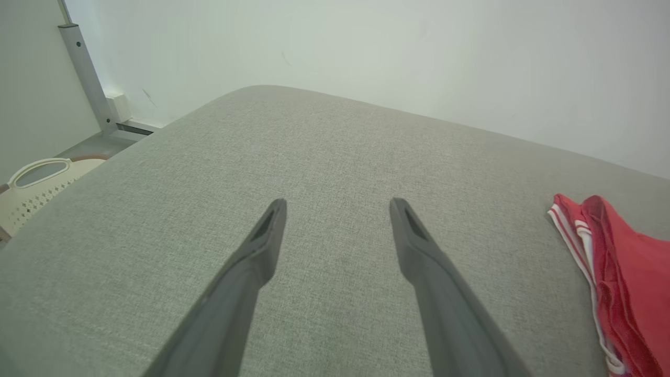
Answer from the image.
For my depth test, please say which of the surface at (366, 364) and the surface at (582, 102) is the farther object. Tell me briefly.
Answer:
That would be the surface at (582, 102).
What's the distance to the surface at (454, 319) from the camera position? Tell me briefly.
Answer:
64 millimeters.
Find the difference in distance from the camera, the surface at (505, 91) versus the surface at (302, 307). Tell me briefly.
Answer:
The gap is 403 millimeters.
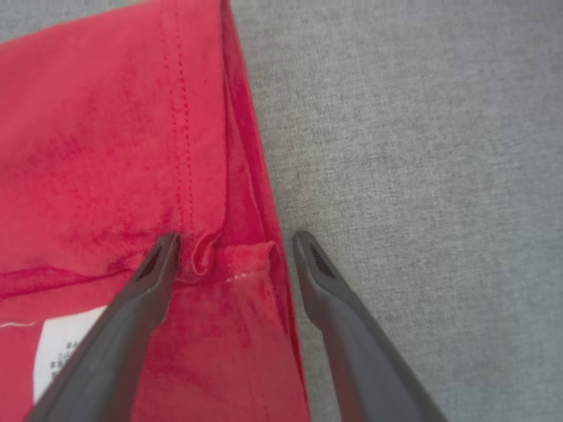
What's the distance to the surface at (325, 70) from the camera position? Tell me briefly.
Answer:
109 millimeters.
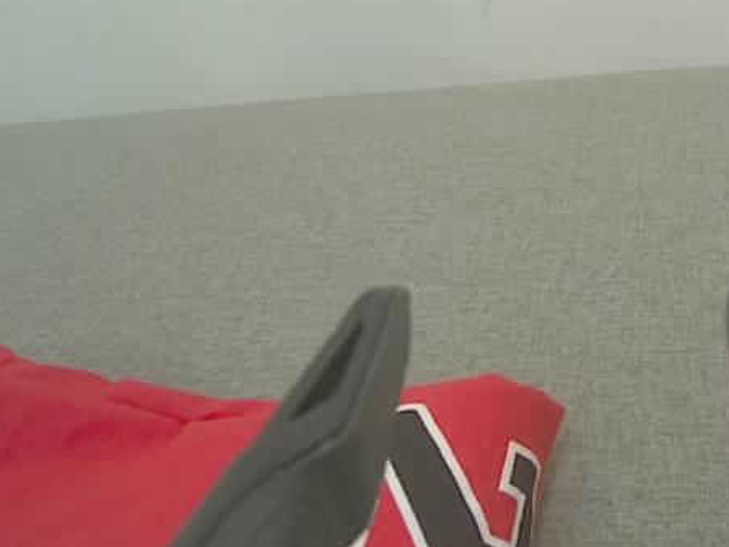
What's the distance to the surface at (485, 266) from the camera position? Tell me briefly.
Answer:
325 millimeters.
